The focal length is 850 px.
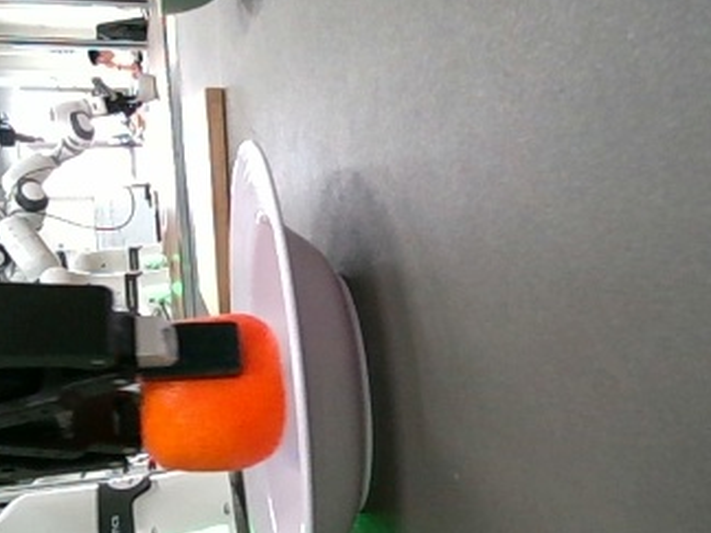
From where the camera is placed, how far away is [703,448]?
123mm

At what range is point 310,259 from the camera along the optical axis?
0.320m

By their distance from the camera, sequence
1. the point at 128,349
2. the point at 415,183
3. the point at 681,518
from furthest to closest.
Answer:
the point at 128,349 → the point at 415,183 → the point at 681,518

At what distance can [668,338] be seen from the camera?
131 mm

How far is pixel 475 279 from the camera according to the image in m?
0.211

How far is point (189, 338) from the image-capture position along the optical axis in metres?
0.338

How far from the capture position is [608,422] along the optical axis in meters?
0.150

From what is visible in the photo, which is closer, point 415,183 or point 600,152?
point 600,152

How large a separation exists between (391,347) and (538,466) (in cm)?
11.4

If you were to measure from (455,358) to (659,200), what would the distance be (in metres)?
0.104

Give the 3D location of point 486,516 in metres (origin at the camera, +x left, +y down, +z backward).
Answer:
(-0.033, 0.064, -0.211)

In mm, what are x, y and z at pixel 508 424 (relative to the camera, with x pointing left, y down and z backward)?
(-36, 37, -196)

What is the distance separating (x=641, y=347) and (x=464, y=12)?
0.107 m

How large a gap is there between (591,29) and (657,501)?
8.3 centimetres

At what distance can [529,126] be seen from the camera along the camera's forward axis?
6.99 inches

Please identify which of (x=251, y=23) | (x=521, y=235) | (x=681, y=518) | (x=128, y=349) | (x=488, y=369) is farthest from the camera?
(x=251, y=23)

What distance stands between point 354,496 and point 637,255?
194 mm

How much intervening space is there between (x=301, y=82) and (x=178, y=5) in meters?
0.240

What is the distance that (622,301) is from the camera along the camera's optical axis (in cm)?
14.4

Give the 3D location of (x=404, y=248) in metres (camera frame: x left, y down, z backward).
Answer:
(-0.016, -0.005, -0.270)

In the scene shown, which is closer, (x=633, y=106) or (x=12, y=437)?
(x=633, y=106)

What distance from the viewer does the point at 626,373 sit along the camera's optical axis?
0.143 metres

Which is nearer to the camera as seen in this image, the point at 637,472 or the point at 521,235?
the point at 637,472
